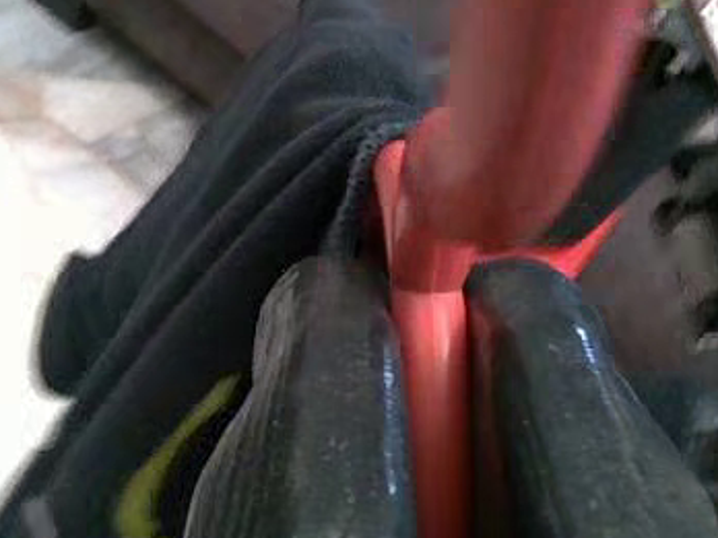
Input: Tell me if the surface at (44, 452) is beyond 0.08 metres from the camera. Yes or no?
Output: Yes
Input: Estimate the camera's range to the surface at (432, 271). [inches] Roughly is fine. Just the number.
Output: 3
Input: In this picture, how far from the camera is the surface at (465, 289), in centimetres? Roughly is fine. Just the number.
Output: 8
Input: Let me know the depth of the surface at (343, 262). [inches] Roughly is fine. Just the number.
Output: 3
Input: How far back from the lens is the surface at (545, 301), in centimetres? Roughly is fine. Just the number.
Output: 8
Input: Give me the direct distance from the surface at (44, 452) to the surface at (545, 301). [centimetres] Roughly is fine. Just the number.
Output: 12
